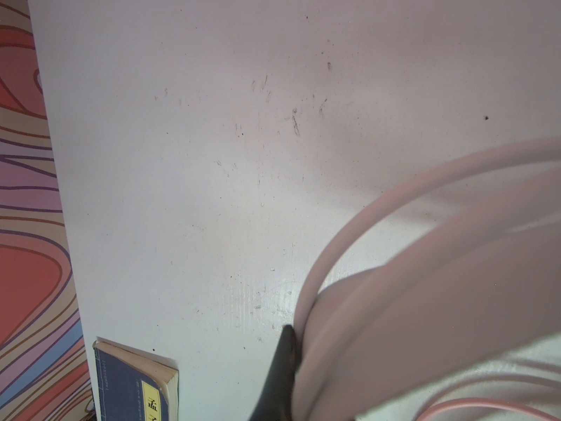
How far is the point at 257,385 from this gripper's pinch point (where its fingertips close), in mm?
246

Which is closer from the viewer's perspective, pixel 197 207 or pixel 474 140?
pixel 474 140

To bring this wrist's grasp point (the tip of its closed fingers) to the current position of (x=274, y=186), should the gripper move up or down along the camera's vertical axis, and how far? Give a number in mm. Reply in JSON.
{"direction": "up", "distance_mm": 72}

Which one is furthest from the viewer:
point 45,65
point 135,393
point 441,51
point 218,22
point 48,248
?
point 48,248

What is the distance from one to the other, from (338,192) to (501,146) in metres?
0.128

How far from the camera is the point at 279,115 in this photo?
0.706ft

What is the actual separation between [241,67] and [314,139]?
9.2cm

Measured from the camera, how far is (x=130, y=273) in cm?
31.5

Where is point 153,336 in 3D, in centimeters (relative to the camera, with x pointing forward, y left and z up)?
(32.7, 16.6, -15.6)

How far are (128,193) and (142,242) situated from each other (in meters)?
0.056

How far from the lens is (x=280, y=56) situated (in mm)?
205

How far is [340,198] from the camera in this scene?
0.699 ft

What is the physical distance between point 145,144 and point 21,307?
301mm

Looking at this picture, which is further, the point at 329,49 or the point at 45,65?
the point at 45,65

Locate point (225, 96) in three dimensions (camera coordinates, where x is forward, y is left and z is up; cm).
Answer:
(22.8, 5.1, 10.2)

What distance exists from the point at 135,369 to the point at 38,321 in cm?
18.1

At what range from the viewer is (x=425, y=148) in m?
0.183

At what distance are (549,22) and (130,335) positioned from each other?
515 millimetres

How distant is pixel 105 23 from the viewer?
0.253 m

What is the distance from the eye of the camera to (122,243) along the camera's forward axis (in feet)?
1.013

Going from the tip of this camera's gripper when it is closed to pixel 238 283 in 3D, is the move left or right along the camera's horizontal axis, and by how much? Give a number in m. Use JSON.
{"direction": "left", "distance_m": 0.052}

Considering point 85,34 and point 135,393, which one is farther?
point 135,393

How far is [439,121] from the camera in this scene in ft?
0.578

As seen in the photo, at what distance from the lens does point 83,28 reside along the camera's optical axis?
26.2 cm

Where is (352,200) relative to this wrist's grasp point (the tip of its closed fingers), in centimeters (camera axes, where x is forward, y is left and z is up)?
(11.5, -6.0, 5.8)

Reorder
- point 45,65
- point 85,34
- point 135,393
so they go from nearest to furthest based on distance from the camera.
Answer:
point 85,34 < point 45,65 < point 135,393

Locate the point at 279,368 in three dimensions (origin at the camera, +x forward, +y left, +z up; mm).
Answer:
(72, 0, -45)
